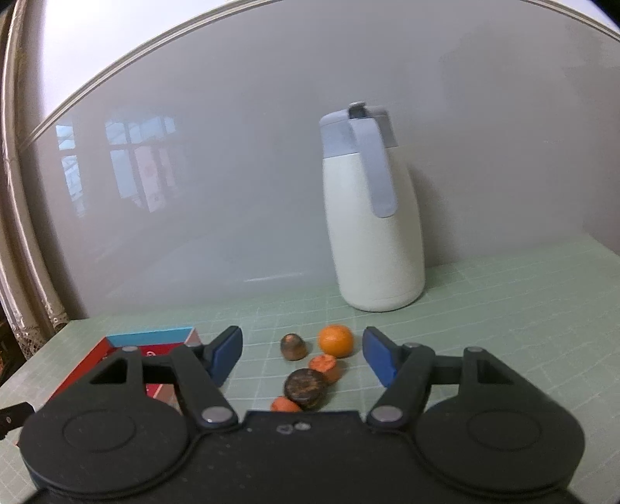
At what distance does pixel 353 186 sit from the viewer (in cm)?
33.2

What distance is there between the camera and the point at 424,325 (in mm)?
333

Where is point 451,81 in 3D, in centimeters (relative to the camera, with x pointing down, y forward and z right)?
(-30.7, 37.1, 25.2)

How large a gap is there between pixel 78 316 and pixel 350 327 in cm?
78.7

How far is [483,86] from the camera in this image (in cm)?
36.1

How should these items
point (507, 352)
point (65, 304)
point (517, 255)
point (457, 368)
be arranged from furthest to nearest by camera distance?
1. point (65, 304)
2. point (517, 255)
3. point (507, 352)
4. point (457, 368)

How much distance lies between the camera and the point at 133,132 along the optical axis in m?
0.465

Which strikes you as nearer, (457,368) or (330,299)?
(457,368)

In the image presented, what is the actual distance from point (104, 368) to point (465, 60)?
0.589 metres

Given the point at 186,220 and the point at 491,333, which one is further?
the point at 186,220

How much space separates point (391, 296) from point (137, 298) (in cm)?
55.7

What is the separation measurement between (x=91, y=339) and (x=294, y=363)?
466 millimetres

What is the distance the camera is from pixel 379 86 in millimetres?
395

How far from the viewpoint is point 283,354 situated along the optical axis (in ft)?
1.093

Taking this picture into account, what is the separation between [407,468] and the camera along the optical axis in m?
0.040

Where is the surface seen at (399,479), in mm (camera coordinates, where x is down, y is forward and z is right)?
(38, 38, 17)

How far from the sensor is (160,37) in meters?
0.386
